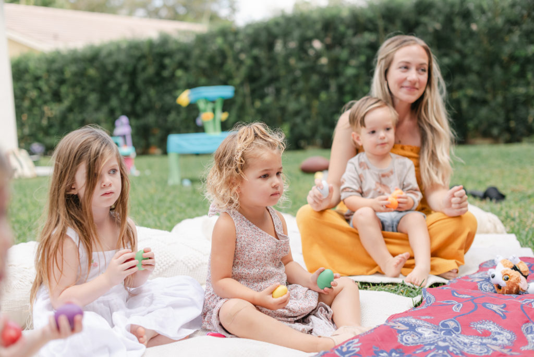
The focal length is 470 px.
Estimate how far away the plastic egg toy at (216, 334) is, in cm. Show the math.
Endpoints: (206, 333), (226, 336)
True size ≈ 8.7 cm
Size in pixels = √((226 - 206)² + (336 - 333)²) = 20 px
Distance from the camera = focal length · true size / size in pixels = 470 · 8.7 / 20 = 204.4 cm
